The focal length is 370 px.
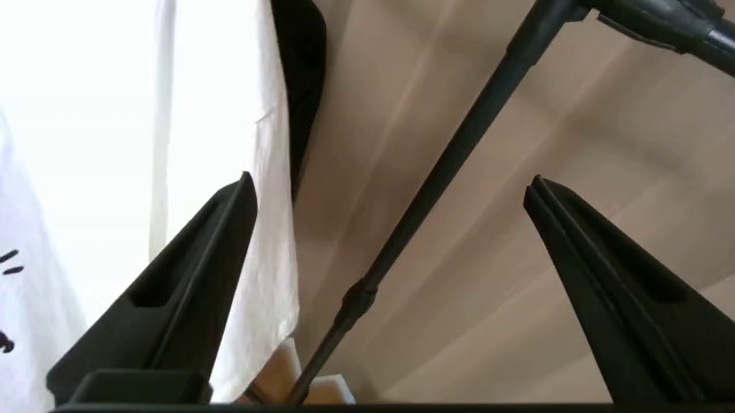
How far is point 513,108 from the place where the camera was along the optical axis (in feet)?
1.534

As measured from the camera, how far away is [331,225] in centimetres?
80.4

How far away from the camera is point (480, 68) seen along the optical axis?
0.471m

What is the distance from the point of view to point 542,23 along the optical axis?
0.714 feet

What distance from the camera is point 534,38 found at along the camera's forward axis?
8.77 inches

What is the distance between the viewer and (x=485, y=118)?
0.876 feet

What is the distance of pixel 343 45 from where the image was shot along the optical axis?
0.565 metres

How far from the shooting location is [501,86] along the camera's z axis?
0.811 feet

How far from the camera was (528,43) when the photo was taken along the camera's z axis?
226mm
